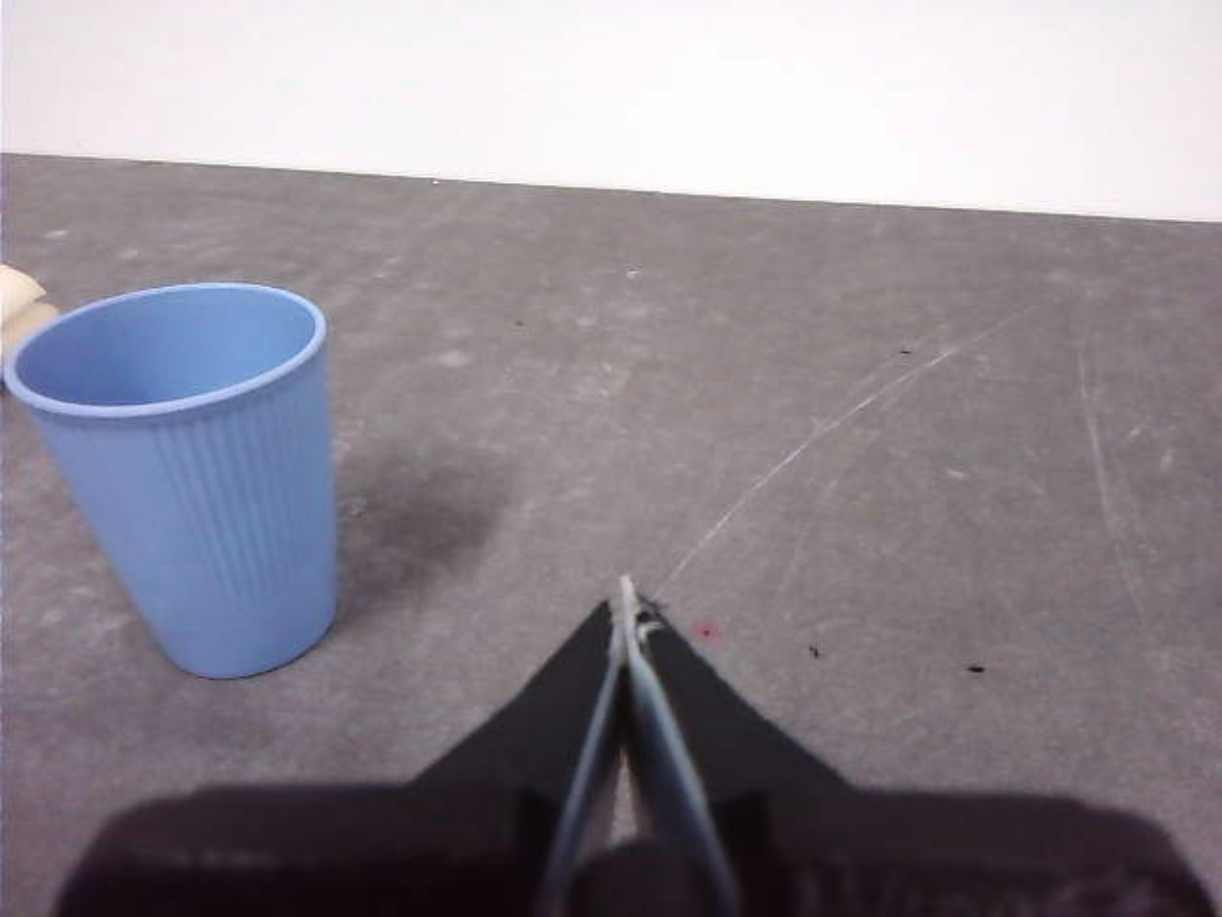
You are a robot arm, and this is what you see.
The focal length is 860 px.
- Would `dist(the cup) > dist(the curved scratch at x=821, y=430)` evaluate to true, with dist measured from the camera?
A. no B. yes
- A
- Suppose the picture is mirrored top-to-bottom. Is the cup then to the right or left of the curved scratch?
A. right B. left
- B
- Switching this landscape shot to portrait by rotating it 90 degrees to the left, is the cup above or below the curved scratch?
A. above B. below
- B
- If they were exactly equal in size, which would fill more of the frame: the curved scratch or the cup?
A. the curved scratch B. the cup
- B
